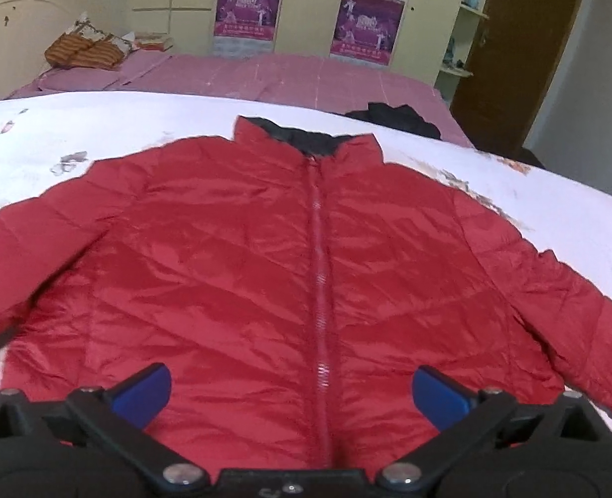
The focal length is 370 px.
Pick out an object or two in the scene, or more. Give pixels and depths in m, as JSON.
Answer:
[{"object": "zipper", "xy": [320, 290], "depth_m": 0.280}, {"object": "dark garment", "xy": [394, 118], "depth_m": 1.096}, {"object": "red jacket", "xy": [252, 259], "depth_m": 0.286}, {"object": "pink bedsheet", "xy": [292, 78], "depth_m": 1.458}, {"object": "white flowered bedspread", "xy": [28, 141], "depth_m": 0.380}]

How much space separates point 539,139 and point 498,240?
10.339 ft

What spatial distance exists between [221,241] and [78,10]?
184.1cm

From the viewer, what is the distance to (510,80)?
2483 millimetres

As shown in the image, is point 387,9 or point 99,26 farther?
point 387,9

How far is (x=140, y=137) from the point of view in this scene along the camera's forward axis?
1.386ft

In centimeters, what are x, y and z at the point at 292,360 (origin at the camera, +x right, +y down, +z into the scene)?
(-0.8, 7.0, 22.7)

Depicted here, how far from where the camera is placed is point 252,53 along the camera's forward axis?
213.4cm

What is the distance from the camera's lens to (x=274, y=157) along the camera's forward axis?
399 millimetres

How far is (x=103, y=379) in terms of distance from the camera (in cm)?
18.8

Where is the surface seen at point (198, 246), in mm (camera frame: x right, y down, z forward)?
(-85, -3, 285)

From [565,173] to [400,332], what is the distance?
3.023 metres

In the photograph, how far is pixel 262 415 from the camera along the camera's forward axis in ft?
0.635

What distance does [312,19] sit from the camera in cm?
198.1

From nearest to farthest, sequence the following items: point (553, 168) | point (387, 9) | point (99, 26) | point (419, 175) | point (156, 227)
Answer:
point (156, 227)
point (419, 175)
point (99, 26)
point (387, 9)
point (553, 168)

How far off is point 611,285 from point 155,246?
575mm

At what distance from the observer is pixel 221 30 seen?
2.015m

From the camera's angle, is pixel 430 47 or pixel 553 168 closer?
pixel 430 47
